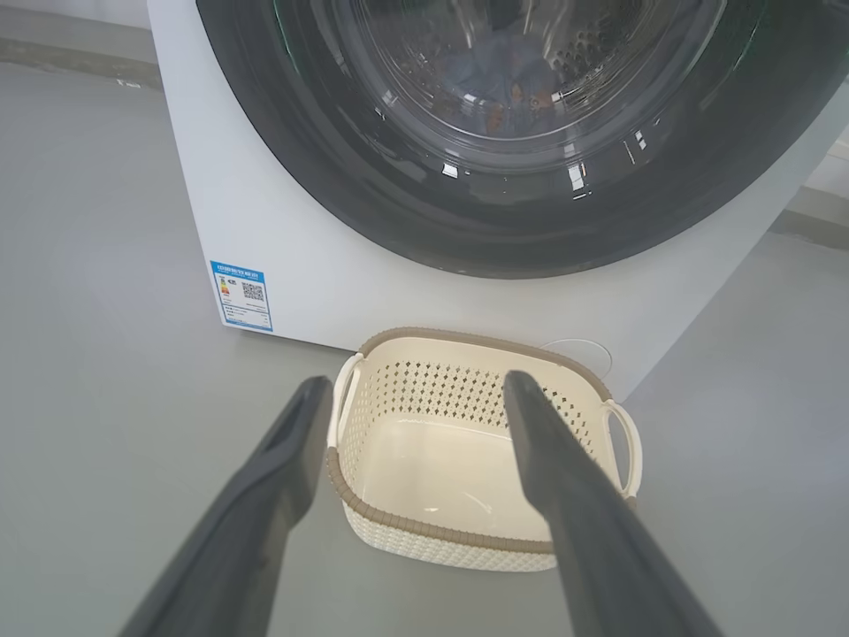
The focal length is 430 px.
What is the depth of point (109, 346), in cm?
55.4
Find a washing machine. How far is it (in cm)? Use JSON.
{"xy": [507, 169], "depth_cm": 39.4}
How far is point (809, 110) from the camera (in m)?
0.285
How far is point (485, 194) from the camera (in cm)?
38.8
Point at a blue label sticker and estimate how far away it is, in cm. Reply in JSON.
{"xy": [240, 284], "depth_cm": 52.6}
